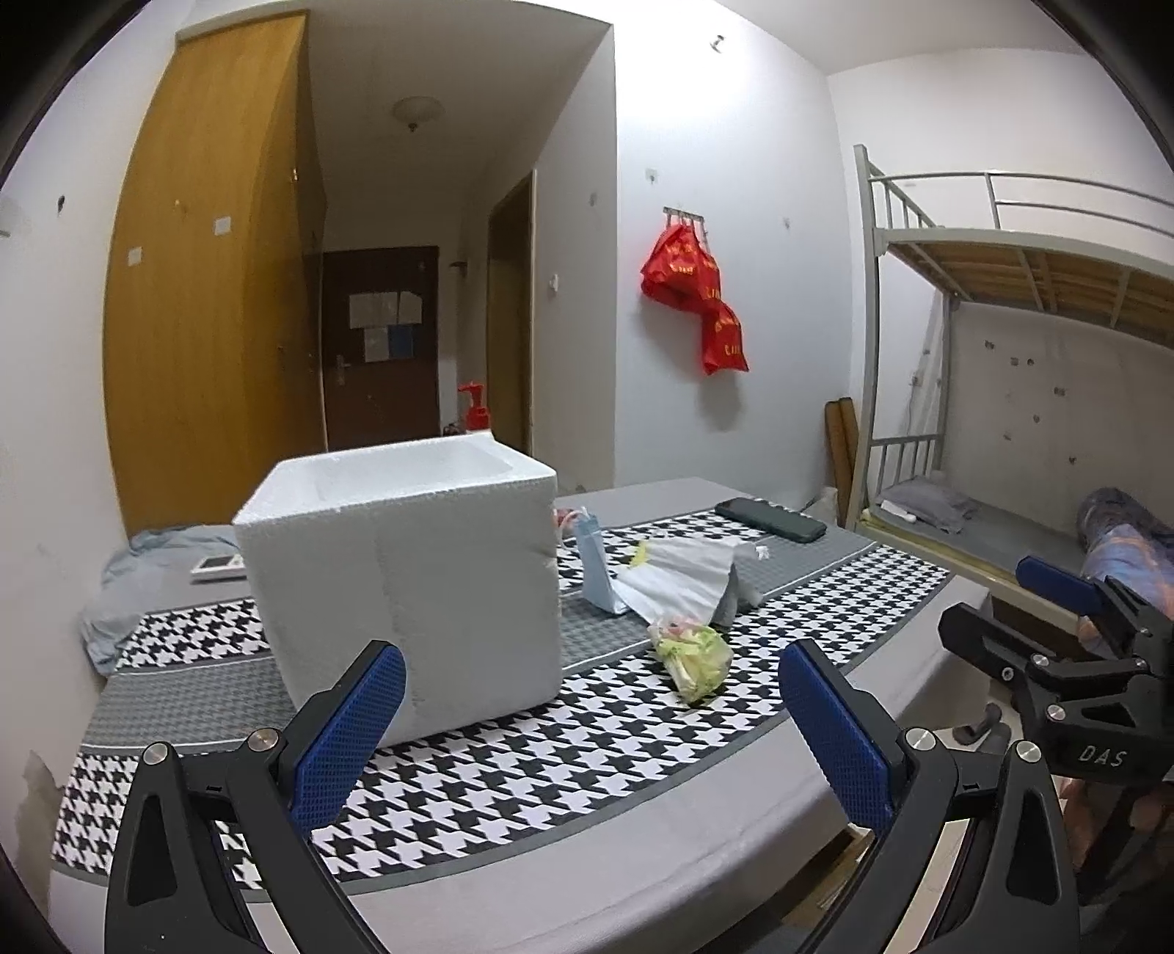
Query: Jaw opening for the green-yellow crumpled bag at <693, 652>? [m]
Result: I'd put it at 0.047 metres.
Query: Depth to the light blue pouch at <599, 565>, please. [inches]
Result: 15.6 inches.
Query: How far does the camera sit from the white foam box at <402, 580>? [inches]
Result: Approximately 8.6 inches.
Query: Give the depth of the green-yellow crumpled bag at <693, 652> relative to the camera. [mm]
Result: 302 millimetres.
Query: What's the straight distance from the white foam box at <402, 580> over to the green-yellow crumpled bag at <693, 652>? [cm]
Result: About 19.9 centimetres.
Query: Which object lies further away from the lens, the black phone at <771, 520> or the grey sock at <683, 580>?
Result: Probably the black phone.
